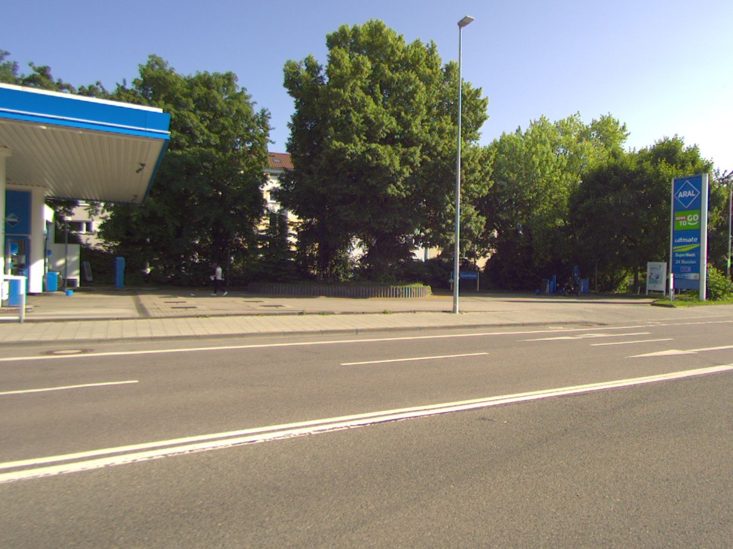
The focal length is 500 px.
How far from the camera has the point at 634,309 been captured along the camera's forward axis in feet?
66.3

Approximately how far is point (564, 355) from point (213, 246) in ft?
108

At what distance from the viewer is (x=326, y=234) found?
32469 millimetres

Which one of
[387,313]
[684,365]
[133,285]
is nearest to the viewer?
[684,365]

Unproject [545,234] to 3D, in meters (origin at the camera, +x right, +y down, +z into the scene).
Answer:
(14.65, -3.10, 39.89)

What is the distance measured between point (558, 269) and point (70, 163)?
38.1 m

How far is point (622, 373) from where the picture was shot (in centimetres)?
700

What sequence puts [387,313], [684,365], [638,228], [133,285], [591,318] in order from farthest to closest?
1. [638,228]
2. [133,285]
3. [591,318]
4. [387,313]
5. [684,365]

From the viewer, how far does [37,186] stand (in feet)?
78.2

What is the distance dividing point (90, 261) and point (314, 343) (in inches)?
1195

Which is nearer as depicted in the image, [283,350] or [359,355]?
[359,355]

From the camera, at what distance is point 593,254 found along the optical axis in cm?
3723

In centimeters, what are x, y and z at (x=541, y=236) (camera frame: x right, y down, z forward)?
(1456, -302, 4059)

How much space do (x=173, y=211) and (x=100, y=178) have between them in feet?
46.1

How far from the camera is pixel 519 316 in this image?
1660 cm

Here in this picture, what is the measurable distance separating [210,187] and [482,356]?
29628 mm

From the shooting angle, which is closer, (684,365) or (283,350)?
(684,365)

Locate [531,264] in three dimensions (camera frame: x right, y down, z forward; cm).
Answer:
(1441, -82, 4282)

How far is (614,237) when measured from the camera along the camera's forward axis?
3520 centimetres

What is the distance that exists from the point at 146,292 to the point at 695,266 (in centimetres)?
2826

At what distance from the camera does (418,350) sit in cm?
933

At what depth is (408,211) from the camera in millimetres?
28297

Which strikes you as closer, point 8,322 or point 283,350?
point 283,350
